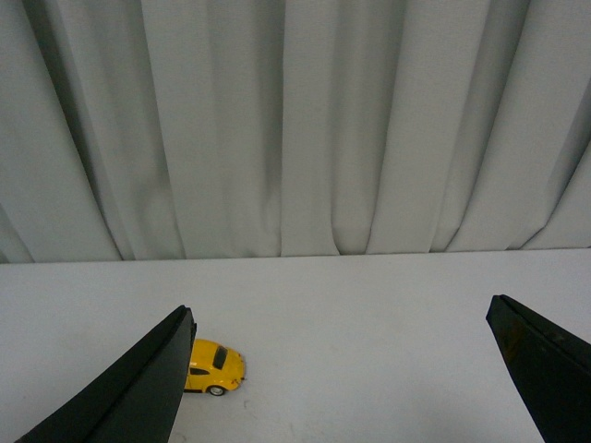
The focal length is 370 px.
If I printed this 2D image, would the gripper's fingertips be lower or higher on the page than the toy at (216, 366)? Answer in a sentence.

The gripper's fingertips are higher in the 2D image.

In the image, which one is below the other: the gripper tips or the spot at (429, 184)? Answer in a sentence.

The gripper tips appear below the spot at (429, 184) in the image.

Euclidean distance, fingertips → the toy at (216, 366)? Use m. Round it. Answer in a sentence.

Distance from the claw tips to the toy at (216, 366) is estimated at 0.27 m.

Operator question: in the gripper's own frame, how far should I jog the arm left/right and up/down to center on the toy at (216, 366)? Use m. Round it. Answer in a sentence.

To line the gripper up with the toy at (216, 366) in its own frame, it should move 0.08 m left and 0.21 m down.

